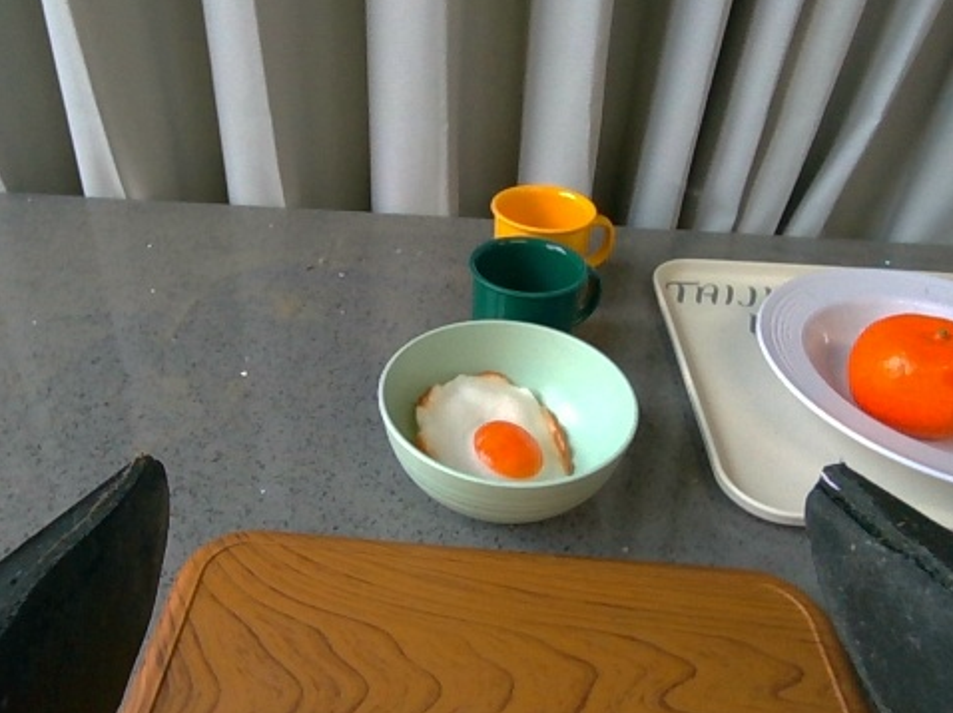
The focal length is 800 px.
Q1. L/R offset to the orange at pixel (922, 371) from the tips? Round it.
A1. Right 27 centimeters.

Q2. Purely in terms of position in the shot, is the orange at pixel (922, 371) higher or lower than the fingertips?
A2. Higher.

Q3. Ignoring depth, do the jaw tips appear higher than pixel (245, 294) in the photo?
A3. No.

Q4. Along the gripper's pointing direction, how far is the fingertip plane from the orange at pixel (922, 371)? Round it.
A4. 27 centimeters.

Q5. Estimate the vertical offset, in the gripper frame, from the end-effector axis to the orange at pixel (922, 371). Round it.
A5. Down 17 centimeters.

